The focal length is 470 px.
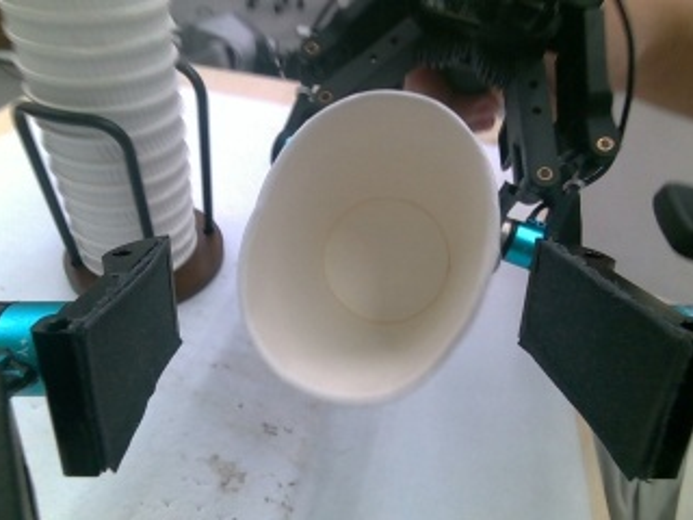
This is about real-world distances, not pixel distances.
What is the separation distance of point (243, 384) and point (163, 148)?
0.139 metres

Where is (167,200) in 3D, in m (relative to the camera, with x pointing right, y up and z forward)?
(-0.106, 0.035, 0.269)

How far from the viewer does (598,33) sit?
0.166m

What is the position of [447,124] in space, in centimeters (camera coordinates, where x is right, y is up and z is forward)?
(2.4, 3.3, 11.7)

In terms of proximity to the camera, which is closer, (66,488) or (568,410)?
(66,488)

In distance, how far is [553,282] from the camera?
0.325ft

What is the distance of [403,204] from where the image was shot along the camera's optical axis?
0.139 metres

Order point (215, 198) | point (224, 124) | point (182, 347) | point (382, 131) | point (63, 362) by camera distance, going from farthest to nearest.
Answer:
point (224, 124) > point (215, 198) > point (182, 347) > point (382, 131) > point (63, 362)

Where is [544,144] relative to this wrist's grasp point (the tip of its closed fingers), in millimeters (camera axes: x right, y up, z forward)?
(67, 46, 53)

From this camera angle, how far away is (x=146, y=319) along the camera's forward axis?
8.2 cm

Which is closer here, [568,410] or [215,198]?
[568,410]

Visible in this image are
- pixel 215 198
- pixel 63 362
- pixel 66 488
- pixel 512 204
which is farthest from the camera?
pixel 215 198

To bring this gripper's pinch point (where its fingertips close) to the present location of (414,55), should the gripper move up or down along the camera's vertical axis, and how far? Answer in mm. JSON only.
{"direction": "up", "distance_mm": 82}

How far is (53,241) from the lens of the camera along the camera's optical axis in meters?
0.327

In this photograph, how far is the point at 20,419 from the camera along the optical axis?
0.747ft

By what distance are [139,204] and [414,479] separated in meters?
0.201

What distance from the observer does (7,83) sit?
5.994ft

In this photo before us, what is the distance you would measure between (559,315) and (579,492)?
196 millimetres

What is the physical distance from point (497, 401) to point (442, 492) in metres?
0.067

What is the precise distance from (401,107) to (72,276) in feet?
0.868

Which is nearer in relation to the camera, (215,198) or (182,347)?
(182,347)

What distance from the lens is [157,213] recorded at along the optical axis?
0.267m

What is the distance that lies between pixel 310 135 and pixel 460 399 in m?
0.203

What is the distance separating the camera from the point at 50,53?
0.198 m

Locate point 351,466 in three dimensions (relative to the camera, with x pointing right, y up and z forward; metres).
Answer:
(0.002, -0.104, 0.236)

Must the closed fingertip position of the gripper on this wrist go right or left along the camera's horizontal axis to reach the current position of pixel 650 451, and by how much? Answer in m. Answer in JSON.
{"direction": "right", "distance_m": 0.045}

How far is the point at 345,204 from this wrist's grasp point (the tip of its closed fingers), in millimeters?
37
